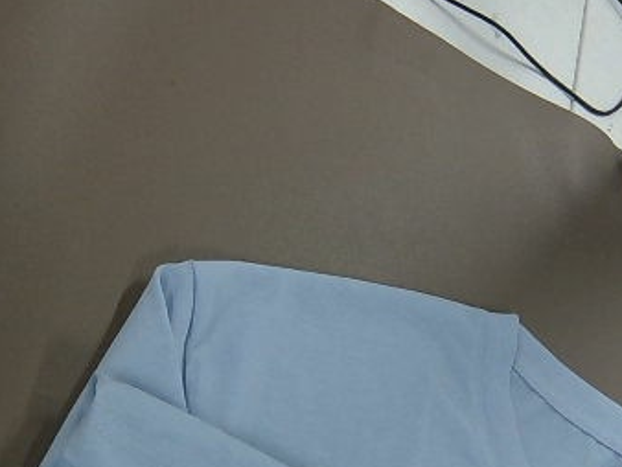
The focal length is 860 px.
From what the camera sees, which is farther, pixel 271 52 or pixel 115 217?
pixel 271 52

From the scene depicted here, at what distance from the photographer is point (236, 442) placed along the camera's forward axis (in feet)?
1.02

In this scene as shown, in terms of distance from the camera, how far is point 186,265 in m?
0.33

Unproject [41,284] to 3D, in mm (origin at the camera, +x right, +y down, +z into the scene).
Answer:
(-97, 18, 301)

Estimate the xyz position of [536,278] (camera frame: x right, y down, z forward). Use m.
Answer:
(0.108, 0.022, 0.426)

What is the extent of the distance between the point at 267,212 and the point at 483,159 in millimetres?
133

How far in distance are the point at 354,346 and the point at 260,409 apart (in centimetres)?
5.3

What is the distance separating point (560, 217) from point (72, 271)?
25.7cm

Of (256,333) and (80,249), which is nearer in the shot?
(80,249)

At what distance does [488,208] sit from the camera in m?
0.43

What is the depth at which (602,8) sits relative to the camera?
0.75 m

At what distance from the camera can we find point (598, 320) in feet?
1.43

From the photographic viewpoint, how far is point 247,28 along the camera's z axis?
399 mm

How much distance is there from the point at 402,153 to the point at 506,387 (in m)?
0.12

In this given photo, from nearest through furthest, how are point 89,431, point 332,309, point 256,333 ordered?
1. point 89,431
2. point 256,333
3. point 332,309

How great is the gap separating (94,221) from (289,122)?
4.30 inches

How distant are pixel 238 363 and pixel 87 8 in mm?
164

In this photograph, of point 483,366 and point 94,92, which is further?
point 483,366

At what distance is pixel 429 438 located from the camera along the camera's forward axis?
14.06 inches

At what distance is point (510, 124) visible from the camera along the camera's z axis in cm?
46.2

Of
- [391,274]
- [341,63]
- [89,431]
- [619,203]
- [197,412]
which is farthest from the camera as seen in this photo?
[619,203]

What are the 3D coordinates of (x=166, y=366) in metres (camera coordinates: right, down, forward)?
(-0.053, 0.049, 0.310)

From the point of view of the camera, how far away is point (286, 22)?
41.3 centimetres
